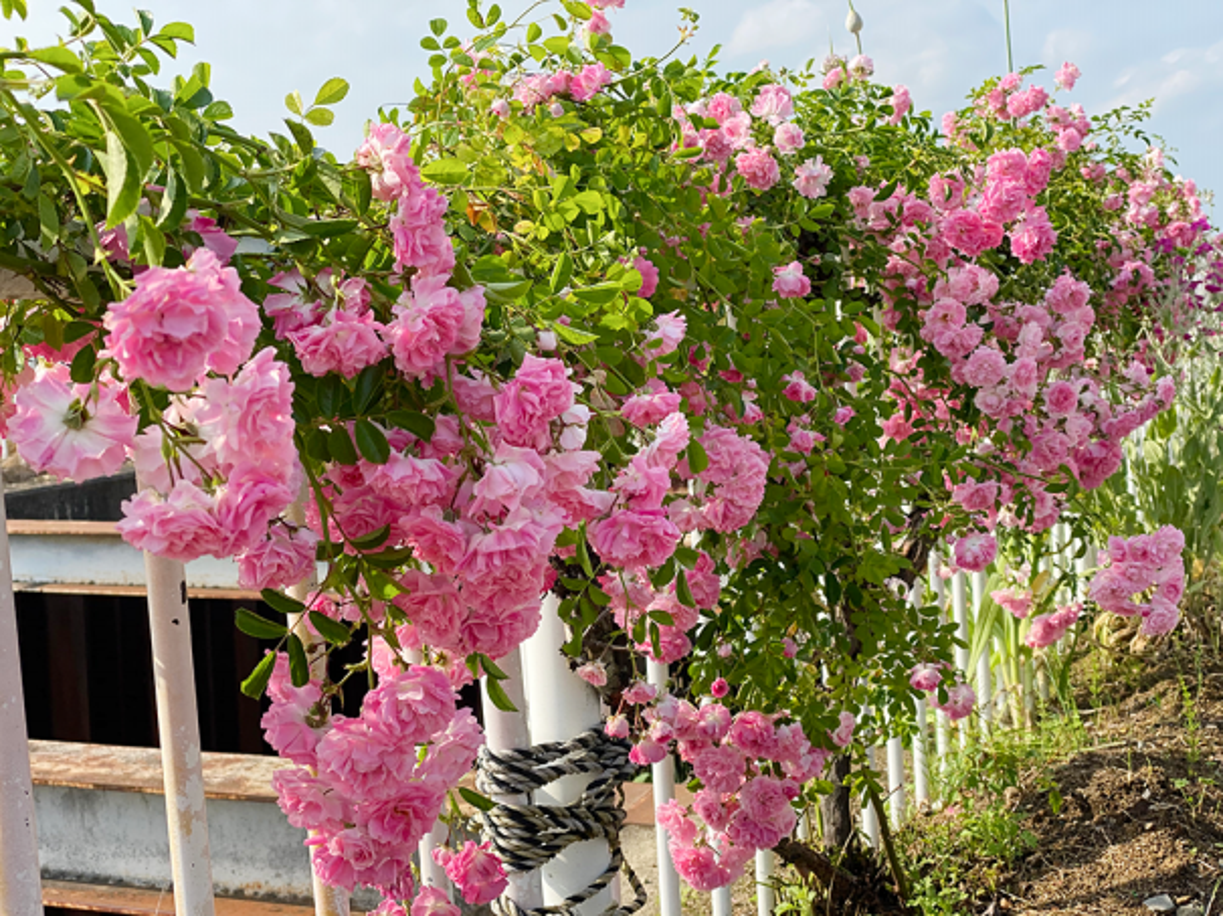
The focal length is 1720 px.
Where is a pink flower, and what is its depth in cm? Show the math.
Location: (182, 324)
Edge pixels: (108, 350), (249, 300)
Span in pixels = √((249 − 108)² + (350 − 300)²) = 150 px
True span ≈ 4.4 cm
Distance from the camera = focal length × true span ÷ span in pixels = 1720 × 4.4 ÷ 150 = 50.5 cm
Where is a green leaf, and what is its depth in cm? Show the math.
Location: (120, 180)
Edge pixels: (114, 132), (122, 221)
Span in pixels = √((122 − 114)² + (221 − 132)²) = 89 px
True span ≈ 2.6 cm
Distance from the camera = focal length × true span ÷ span in pixels = 1720 × 2.6 ÷ 89 = 50.2 cm
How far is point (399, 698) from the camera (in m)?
0.61
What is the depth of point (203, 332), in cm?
50.6
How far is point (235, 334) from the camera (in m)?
0.51
